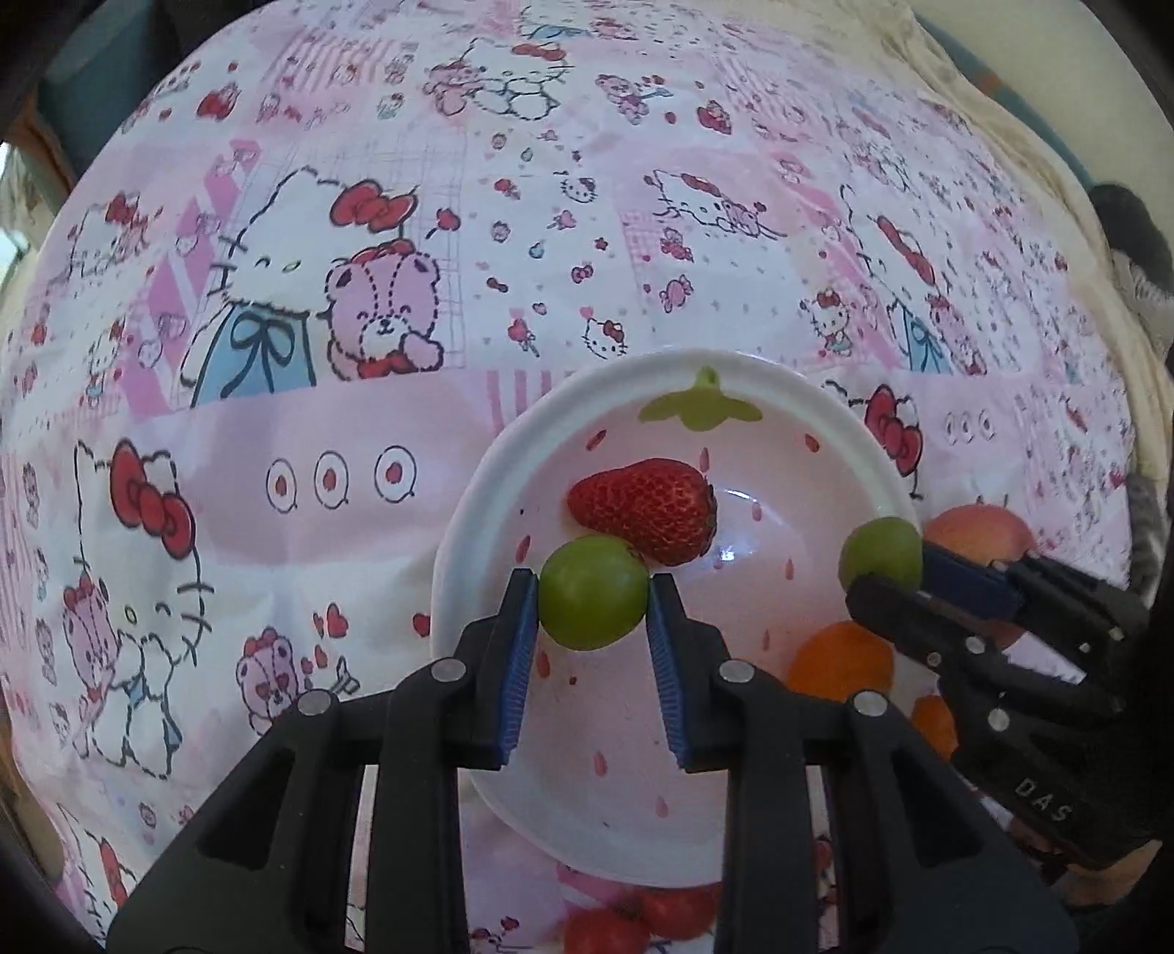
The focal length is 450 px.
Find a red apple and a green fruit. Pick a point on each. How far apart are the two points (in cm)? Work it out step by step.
Red apple: pixel (975, 525), depth ≈ 14.9 cm
Green fruit: pixel (593, 590), depth ≈ 11.3 cm
Gap in the image plane ≈ 17.5 cm
Depth gap = 14.9 - 11.3 = 3.6 cm
Straight-line distance = √(gap in the image plane² + depth gap²) = √(17.5² + 3.6²) = 17.9 cm
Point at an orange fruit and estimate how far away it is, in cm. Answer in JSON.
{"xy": [837, 661], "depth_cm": 13.4}
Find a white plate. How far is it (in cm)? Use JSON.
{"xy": [469, 514], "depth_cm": 12.8}
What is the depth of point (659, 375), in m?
0.158
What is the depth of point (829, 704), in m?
0.069
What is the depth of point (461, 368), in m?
0.145
